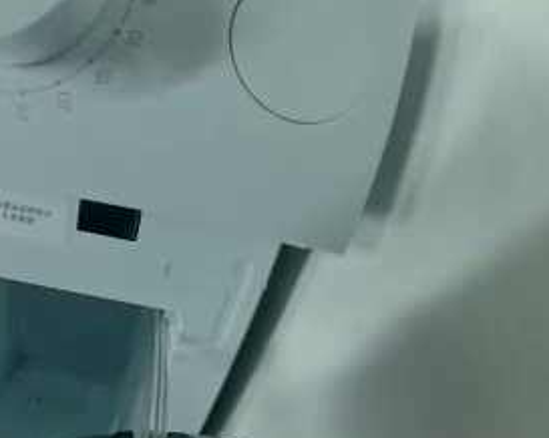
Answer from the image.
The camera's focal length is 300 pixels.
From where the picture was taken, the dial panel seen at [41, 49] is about 46 millimeters away.
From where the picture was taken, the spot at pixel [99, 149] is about 62 millimeters away.
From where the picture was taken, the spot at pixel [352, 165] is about 84 millimeters away.
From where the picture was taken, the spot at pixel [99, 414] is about 294 millimeters away.
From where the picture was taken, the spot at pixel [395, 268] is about 95 millimeters away.
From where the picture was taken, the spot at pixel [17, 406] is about 231 millimeters away.
